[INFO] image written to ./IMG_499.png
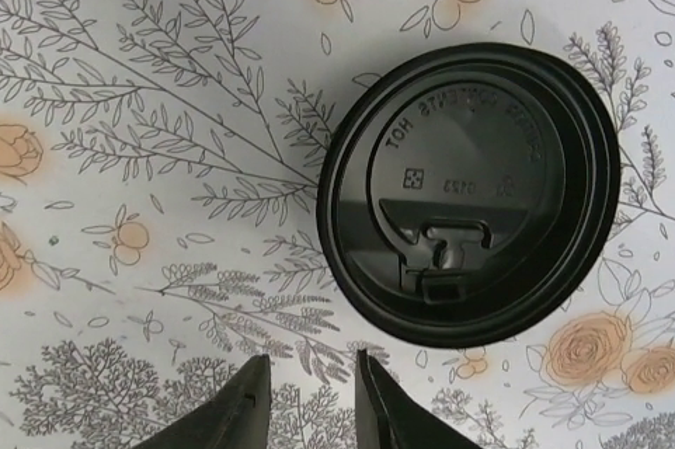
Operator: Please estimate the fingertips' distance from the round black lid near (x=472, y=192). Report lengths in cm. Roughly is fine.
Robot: 8 centimeters.
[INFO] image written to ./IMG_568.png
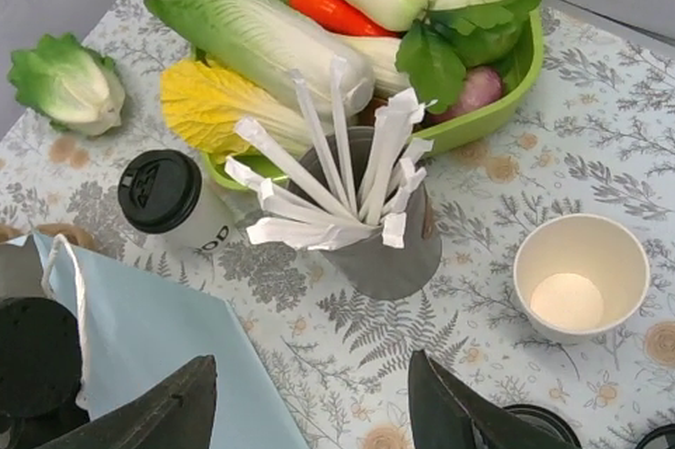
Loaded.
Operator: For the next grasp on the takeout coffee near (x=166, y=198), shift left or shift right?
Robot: Left.
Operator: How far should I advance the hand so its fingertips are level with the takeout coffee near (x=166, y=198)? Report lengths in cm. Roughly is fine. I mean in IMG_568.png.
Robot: 34 centimeters.
